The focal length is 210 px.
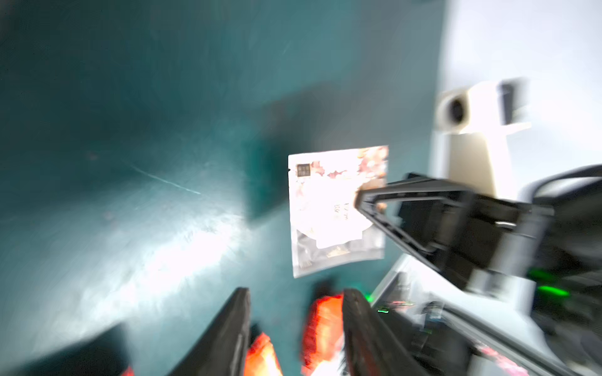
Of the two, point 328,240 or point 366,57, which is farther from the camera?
point 366,57

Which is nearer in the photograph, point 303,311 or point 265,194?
point 265,194

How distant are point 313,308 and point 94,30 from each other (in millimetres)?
284

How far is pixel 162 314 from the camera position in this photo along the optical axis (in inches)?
5.74

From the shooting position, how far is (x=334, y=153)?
165mm

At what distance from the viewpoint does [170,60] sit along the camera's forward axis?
0.120 metres

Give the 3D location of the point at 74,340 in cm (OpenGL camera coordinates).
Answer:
(-12.4, -8.3, -11.7)

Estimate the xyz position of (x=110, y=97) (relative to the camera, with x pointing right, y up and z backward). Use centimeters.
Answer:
(-9.5, 4.0, -10.7)

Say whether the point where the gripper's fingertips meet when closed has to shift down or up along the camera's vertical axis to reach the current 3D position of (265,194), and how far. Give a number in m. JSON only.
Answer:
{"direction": "up", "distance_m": 0.040}

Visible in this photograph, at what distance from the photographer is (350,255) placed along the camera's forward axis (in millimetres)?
189

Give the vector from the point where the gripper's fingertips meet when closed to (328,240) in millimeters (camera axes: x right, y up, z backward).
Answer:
(26, 4, -84)

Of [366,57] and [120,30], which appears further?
[366,57]

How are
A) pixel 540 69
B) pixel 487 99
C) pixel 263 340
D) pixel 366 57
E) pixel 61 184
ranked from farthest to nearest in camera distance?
pixel 540 69 → pixel 366 57 → pixel 263 340 → pixel 487 99 → pixel 61 184

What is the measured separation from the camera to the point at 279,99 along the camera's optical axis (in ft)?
0.567

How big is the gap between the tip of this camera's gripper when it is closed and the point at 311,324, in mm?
189

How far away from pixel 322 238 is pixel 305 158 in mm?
66

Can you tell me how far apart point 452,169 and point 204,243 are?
221 millimetres

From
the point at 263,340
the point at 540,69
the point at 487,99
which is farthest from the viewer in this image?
the point at 540,69

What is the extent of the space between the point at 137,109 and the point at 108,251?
77 millimetres

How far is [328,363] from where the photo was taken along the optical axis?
0.263 m

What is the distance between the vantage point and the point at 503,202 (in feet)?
0.520

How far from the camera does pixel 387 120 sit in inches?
11.62

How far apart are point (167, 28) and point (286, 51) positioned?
84 mm

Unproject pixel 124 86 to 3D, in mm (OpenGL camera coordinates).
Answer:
(-90, 46, -110)

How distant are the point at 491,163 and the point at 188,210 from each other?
0.230 meters

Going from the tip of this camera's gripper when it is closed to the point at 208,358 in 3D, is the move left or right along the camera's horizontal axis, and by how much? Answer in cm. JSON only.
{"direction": "left", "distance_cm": 2.5}

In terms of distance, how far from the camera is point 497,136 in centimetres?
16.3
